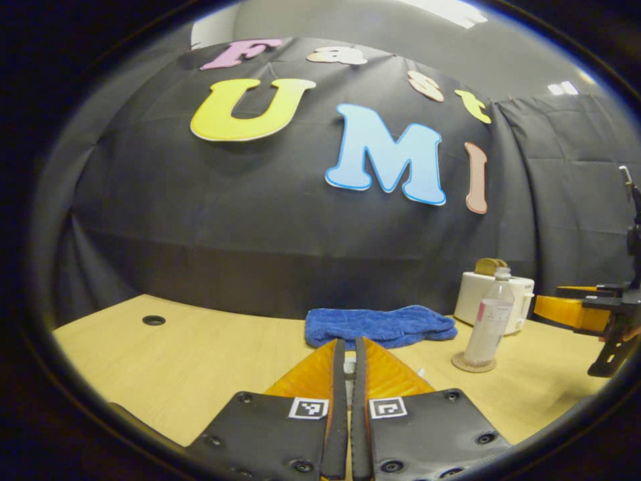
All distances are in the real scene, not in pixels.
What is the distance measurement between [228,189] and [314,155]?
0.241 m

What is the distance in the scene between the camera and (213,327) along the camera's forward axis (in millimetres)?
393

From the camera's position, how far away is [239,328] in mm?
420

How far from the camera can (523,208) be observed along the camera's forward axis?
0.629m

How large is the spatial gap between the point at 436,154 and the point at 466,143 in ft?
0.723

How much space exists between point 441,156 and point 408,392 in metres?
0.768

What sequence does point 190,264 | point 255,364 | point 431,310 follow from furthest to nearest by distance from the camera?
point 431,310
point 190,264
point 255,364

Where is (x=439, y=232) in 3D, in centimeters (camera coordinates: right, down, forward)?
(36.5, -3.2, 58.4)

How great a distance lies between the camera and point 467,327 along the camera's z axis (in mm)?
457

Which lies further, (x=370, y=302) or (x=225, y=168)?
(x=370, y=302)

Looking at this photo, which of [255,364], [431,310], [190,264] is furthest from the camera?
[431,310]

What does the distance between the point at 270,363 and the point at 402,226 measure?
0.498 meters

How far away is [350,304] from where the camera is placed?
539 mm

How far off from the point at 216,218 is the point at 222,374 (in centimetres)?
39.0

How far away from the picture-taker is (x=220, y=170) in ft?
1.581

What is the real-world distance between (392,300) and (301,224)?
0.344 metres

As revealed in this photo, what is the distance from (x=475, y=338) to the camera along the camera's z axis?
0.853 feet

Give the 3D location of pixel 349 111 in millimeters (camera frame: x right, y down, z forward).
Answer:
(75, -456, 550)

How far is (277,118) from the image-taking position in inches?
19.62

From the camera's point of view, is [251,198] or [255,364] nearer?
[255,364]

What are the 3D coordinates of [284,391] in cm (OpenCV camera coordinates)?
(-1.9, 7.6, 7.2)

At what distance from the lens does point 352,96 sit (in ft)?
1.817
